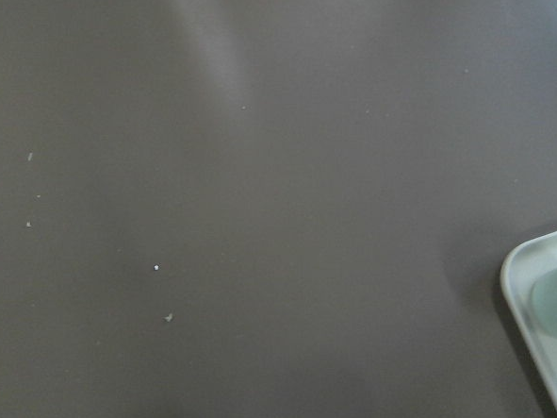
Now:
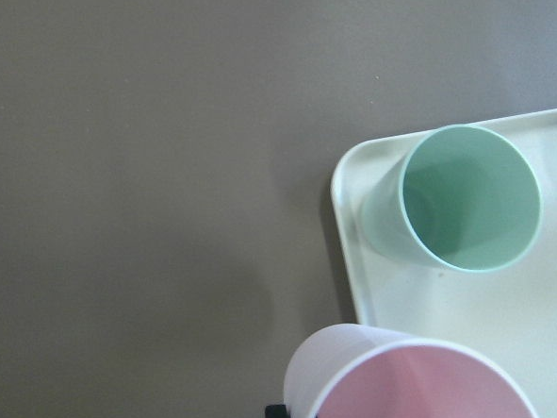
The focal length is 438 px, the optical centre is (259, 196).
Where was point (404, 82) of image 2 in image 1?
[543, 178]
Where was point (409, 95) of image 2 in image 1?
[550, 189]
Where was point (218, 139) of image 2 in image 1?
[396, 256]
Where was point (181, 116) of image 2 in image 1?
[362, 241]
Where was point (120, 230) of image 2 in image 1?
[334, 346]
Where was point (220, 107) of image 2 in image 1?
[392, 228]
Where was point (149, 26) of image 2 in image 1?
[321, 170]
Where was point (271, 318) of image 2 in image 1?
[473, 406]
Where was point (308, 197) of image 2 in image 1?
[482, 295]
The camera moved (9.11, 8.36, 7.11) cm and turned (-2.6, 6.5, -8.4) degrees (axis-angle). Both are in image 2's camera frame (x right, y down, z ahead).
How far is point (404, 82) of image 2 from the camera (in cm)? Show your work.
Match in image 1: (543, 178)
Lens distortion: small
With the camera's turn undone = (543, 178) rotated by (2.6, -6.5, 8.4) degrees = (478, 196)
Shift in y = 196 - 82 = 114 px
Pixels from centre = 196 - 196 = 0 px
Depth = (focal length * move down - pixels from centre * move ahead) / shift = (438 * 8.36 - 0 * 7.11) / 114 = (3661.68 - 0) / 114 = 3661.68 / 114 = 32.1 cm
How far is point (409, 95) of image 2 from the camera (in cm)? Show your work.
Match in image 1: (550, 189)
Lens distortion: small
With the camera's turn undone = (550, 189) rotated by (2.6, -6.5, 8.4) degrees = (483, 207)
Shift in y = 207 - 95 = 112 px
Pixels from centre = 207 - 196 = 11 px
Depth = (focal length * move down - pixels from centre * move ahead) / shift = (438 * 8.36 - 11 * 7.11) / 112 = (3661.68 - 78.21) / 112 = 3583.47 / 112 = 32.0 cm
